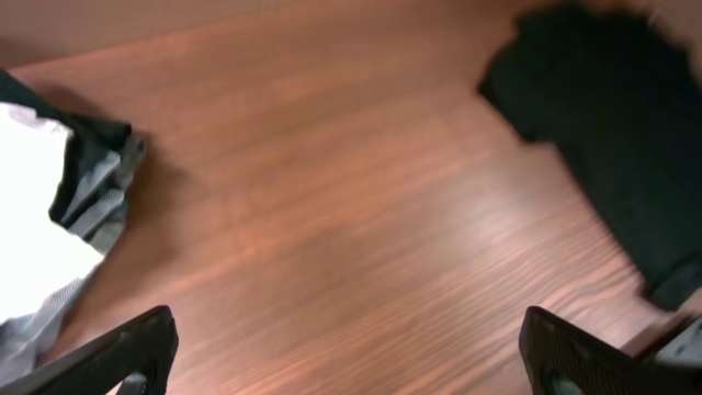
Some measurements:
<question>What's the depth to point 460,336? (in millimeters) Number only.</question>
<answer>462</answer>
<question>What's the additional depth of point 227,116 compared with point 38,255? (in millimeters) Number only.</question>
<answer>216</answer>
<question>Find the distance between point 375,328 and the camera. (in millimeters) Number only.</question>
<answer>447</answer>
